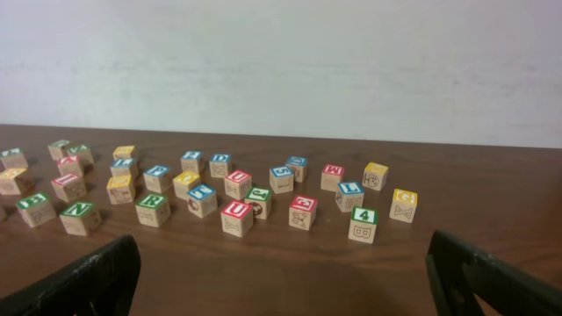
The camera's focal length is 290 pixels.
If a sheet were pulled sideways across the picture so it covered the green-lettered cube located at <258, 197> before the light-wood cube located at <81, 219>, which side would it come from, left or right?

right

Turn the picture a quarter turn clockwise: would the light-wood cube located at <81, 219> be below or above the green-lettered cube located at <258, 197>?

above

